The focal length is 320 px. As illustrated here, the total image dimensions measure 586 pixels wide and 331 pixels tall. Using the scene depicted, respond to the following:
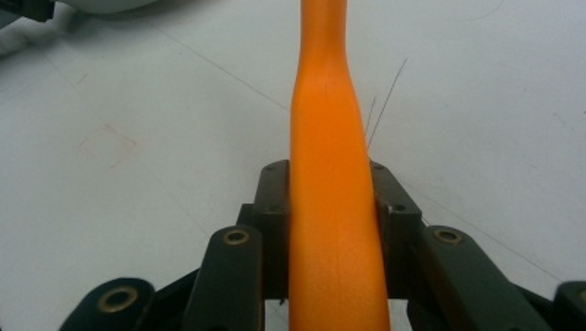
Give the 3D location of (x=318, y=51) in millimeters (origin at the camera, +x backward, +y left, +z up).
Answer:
(-117, -9, 42)

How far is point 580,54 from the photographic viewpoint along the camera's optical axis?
0.195 meters

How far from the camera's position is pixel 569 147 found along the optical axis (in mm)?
164

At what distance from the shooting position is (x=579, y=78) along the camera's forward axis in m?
0.186

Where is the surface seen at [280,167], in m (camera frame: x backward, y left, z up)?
(-0.108, 0.004, -0.001)

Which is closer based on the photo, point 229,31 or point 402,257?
point 402,257

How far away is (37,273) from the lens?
0.589ft

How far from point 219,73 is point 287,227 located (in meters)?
0.195

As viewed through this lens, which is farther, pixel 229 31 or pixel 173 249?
pixel 229 31

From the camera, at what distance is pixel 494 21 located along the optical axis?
0.738ft

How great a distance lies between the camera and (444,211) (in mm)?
158

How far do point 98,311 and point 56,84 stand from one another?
300 millimetres

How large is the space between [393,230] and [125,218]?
0.169m

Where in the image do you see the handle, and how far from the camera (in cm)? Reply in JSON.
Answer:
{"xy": [328, 139], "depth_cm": 9.6}

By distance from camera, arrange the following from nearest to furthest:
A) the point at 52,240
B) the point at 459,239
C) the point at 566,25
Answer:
the point at 459,239, the point at 52,240, the point at 566,25

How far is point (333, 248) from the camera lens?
78 mm

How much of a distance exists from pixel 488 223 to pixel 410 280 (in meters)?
0.098

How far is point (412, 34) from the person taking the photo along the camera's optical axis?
0.232 meters
